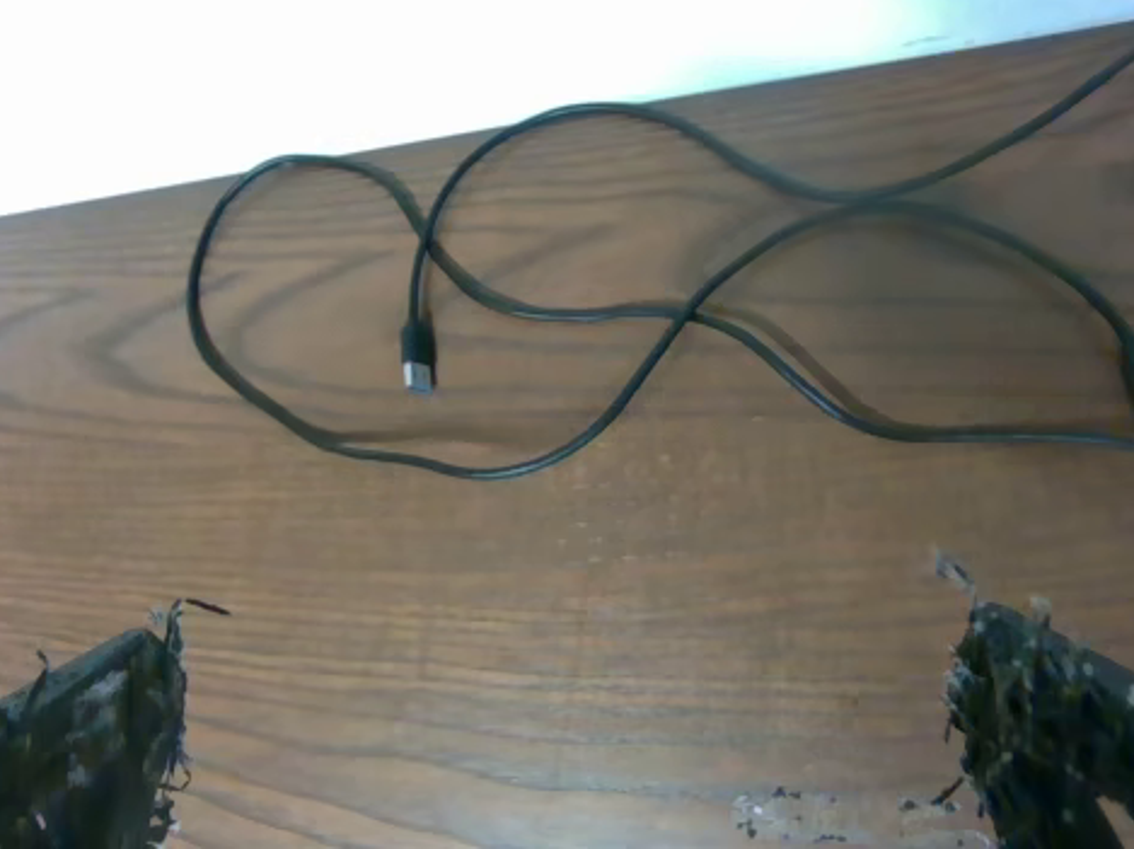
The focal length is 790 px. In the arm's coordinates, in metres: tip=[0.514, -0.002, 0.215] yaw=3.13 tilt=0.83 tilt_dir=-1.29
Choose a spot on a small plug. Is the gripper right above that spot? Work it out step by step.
Small plug: pixel (417, 339)
Spot straight below the gripper: (717, 704)
Error right in the image ≈ -0.126 m
Error up in the image ≈ 0.159 m
Image right, in the arm's axes = (cos(yaw), sin(yaw)) = (cos(3.13), sin(3.13)) = (-1.000, 0.012)
Image up, in the arm's axes = (-sin(yaw), cos(yaw)) = (-0.012, -1.000)
Move = error right · image right + error up · image up = -0.126 · (-1.000, 0.012) + 0.159 · (-0.012, -1.000) = (0.124, -0.161) m
Target = tip + move = (0.514, -0.002) + (0.124, -0.161) = (0.638, -0.163) m
Length of the move = √(0.124² + (-0.161)²) = 0.203 m
Lined up (within 0.02 m)? 0.203 ≥ 0.02, so no
